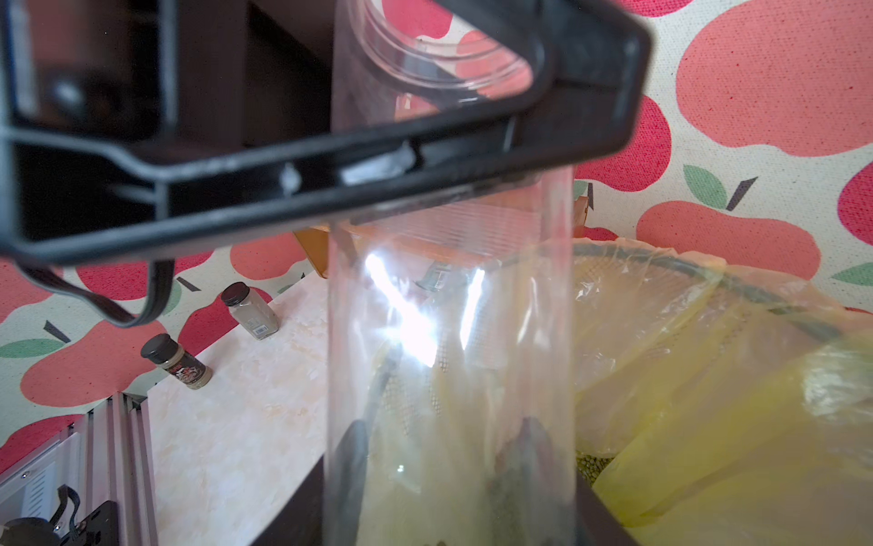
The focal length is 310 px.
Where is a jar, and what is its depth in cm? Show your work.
Pixel: (253, 313)
Opposite edges: (227, 287), (273, 333)
Apparent size = sqrt((273 - 227)**2 + (333 - 287)**2) = 65 px
True size ~ 11.2 cm
Distance = focal length * true size / apparent size = 310 * 11.2 / 65 = 53.4 cm
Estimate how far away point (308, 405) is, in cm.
47.1
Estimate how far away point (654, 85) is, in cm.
36.9
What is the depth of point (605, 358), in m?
0.21
